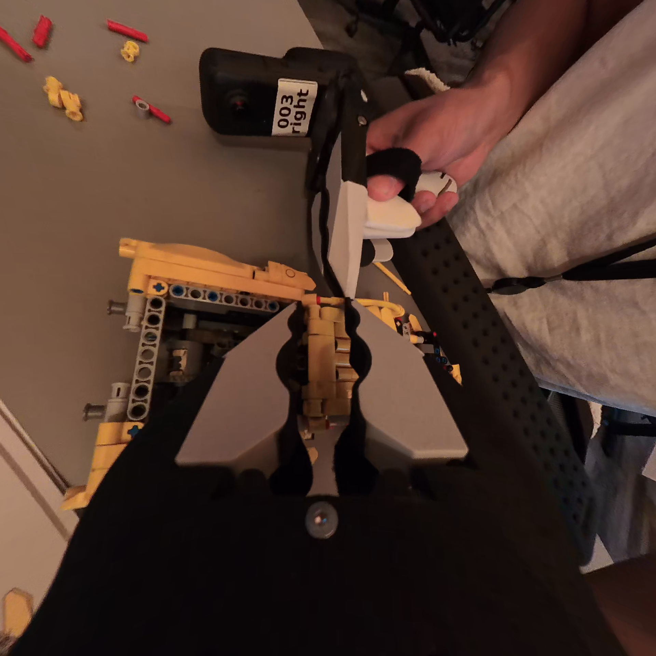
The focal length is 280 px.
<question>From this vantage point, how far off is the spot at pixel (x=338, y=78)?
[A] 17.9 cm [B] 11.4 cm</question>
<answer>[A]</answer>
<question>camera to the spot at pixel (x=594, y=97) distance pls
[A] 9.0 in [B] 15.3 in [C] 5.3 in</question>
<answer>[A]</answer>
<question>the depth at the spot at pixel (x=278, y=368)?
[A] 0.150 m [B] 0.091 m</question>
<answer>[B]</answer>
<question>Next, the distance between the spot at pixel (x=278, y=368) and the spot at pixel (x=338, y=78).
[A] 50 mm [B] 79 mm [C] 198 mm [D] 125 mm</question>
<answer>[C]</answer>
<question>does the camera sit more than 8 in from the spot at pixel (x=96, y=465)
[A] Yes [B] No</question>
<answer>[B]</answer>
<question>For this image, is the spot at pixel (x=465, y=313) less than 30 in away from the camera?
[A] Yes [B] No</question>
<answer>[A]</answer>
